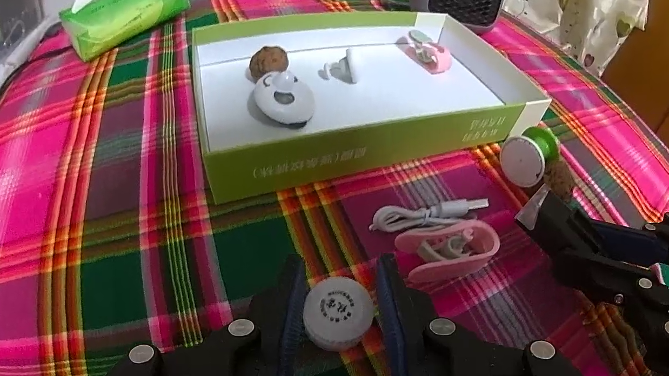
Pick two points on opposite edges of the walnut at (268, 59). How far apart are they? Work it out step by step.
Physical size ≈ 2.9 cm
Endpoints: (248, 68), (286, 53)
Size in pixels = √((286 - 248)² + (68 - 53)²) = 41 px
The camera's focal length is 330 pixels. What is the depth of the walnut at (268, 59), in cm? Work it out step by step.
Distance from the camera = focal length × physical size / size in pixels = 330 × 2.9 / 41 = 23.3 cm
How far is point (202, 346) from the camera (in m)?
0.07
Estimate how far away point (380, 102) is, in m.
0.23
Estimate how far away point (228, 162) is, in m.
0.14
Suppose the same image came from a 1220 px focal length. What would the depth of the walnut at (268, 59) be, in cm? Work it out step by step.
Distance from the camera = focal length × physical size / size in pixels = 1220 × 2.9 / 41 = 86.3 cm
